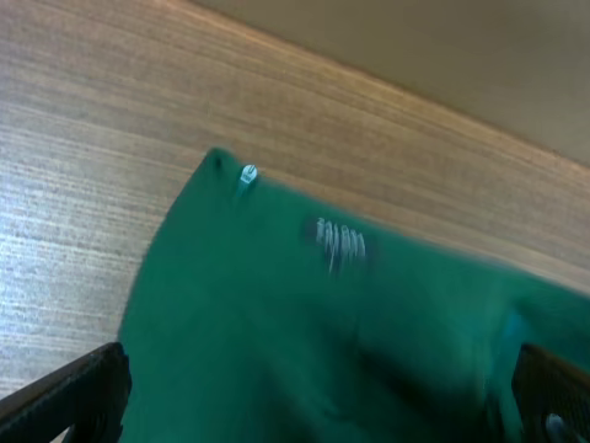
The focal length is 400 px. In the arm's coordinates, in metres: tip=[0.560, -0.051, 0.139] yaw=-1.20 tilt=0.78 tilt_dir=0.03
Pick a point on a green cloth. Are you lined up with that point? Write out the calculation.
Green cloth: pixel (298, 342)
Spot straight below the gripper: (242, 344)
Gap right in the image ≈ 0.033 m
Gap up in the image ≈ 0.001 m
Image right, in the arm's axes = (cos(yaw), sin(yaw)) = (cos(-1.20), sin(-1.20)) = (0.362, -0.932)
Image up, in the arm's axes = (-sin(yaw), cos(yaw)) = (0.932, 0.362)
Move = gap right * image right + gap up * image up = 0.033 * (0.362, -0.932) + 0.001 * (0.932, 0.362) = (0.013, -0.030) m
New position = tip + move = (0.560, -0.051) + (0.013, -0.030) = (0.573, -0.081) m
Length of the move = sqrt(0.013^2 + (-0.030)^2) = 0.033 m
Lined up (within 0.02 m)? 0.033 >= 0.02, so no
